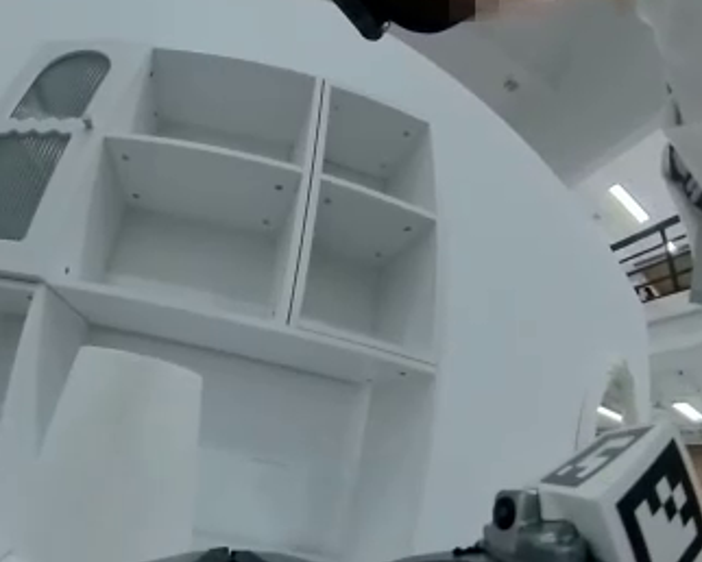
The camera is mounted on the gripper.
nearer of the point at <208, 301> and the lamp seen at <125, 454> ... The lamp seen at <125, 454>.
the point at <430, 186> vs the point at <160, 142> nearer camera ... The point at <160, 142>.
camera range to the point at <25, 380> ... 0.327 meters.
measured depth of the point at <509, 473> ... 0.969 meters.
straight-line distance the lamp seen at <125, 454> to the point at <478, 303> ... 1.116 meters.
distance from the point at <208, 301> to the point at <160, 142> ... 0.363 meters.
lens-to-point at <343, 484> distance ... 0.710 meters.
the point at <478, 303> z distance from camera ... 1.126 meters.
